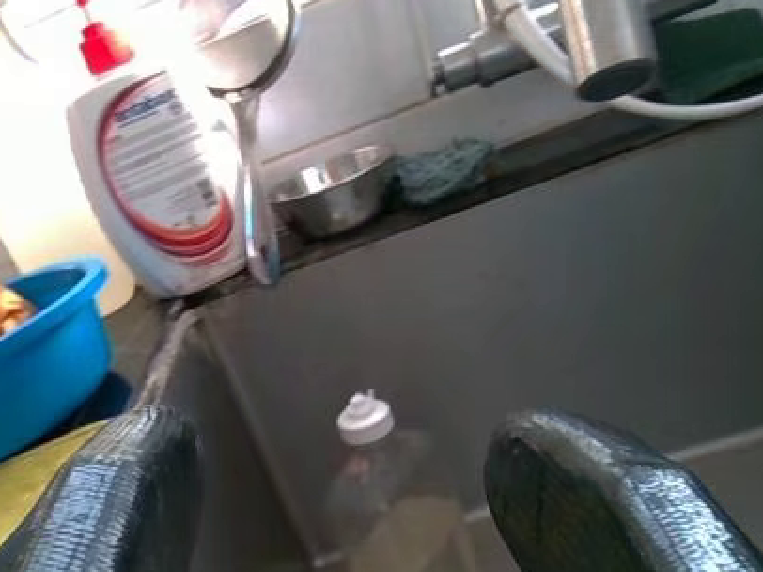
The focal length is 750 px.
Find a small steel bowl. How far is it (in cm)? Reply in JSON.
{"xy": [339, 192], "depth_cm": 44.5}
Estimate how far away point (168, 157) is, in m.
0.439
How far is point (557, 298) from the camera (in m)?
0.468
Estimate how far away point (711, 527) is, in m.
0.064
